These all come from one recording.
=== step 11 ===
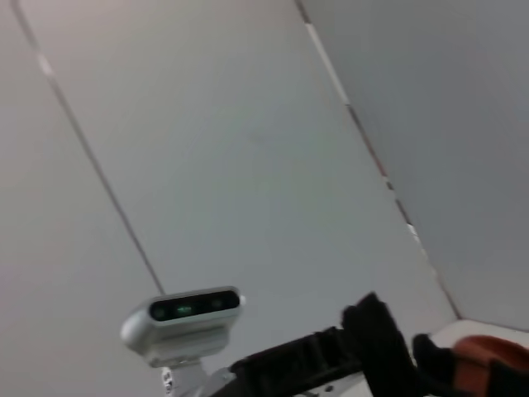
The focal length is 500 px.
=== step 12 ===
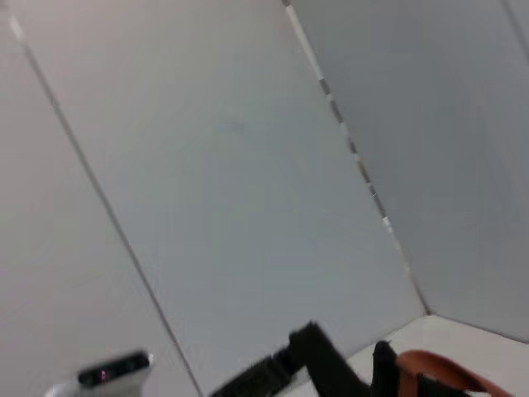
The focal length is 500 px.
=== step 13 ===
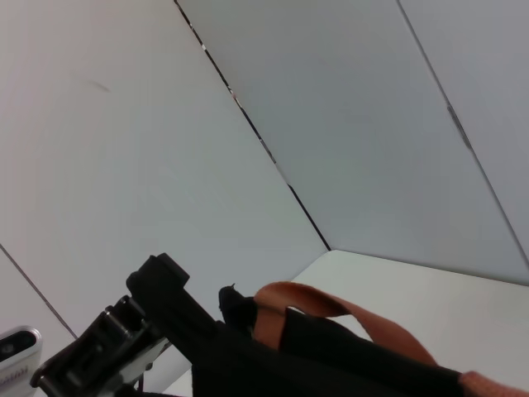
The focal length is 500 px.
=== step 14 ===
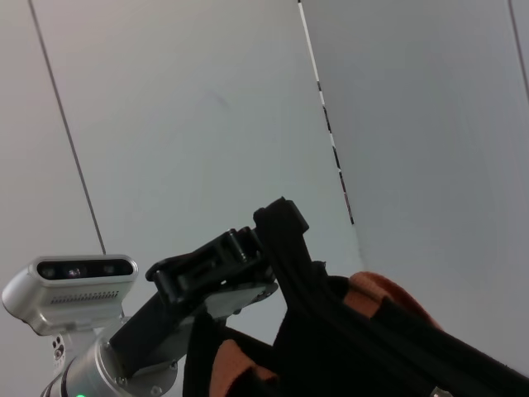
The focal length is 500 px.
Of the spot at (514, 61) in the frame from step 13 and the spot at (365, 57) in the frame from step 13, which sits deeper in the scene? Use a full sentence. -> Comparing how far the spot at (514, 61) in the frame from step 13 and the spot at (365, 57) in the frame from step 13 are from the camera, the farther is the spot at (365, 57) in the frame from step 13.
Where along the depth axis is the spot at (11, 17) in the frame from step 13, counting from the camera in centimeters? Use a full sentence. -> From the lens, the spot at (11, 17) in the frame from step 13 is about 66.5 cm away.
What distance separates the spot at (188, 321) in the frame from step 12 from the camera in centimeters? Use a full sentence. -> Seen from the camera, the spot at (188, 321) in the frame from step 12 lies at a depth of 76.7 cm.
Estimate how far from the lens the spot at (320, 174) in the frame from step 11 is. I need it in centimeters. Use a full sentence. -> The z-distance from the camera to the spot at (320, 174) in the frame from step 11 is 80.6 cm.
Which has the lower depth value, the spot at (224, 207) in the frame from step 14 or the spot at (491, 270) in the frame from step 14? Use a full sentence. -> Of the two, the spot at (224, 207) in the frame from step 14 and the spot at (491, 270) in the frame from step 14, the one nearest the camera is the spot at (491, 270) in the frame from step 14.
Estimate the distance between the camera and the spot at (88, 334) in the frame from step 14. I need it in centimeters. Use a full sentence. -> The spot at (88, 334) in the frame from step 14 has a depth from the camera of 34.2 cm.
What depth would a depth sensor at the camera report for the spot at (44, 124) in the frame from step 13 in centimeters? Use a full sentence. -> The camera is separated from the spot at (44, 124) in the frame from step 13 by 68.7 cm.
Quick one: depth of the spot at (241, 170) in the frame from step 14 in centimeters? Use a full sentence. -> Seen from the camera, the spot at (241, 170) in the frame from step 14 lies at a depth of 80.0 cm.
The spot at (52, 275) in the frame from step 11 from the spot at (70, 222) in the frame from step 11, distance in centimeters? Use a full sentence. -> The distance of the spot at (52, 275) in the frame from step 11 from the spot at (70, 222) in the frame from step 11 is about 7.7 cm.
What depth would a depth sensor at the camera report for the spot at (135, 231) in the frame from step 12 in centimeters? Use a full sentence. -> From where the picture was taken, the spot at (135, 231) in the frame from step 12 is about 74.7 cm away.
